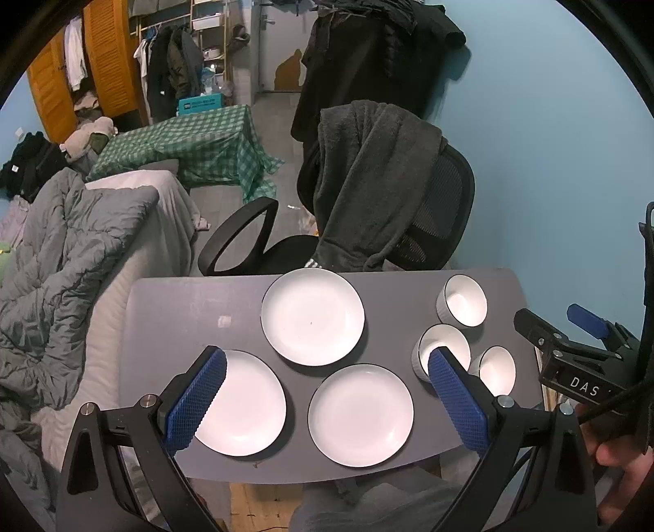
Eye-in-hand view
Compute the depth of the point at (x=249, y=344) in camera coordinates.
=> roughly 0.40 m
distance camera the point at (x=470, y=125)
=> roughly 0.63 m
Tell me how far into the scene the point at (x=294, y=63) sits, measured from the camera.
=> roughly 1.92 m
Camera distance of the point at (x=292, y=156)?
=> roughly 1.67 m
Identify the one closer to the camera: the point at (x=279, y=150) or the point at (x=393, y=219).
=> the point at (x=393, y=219)
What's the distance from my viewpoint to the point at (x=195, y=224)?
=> roughly 1.25 m
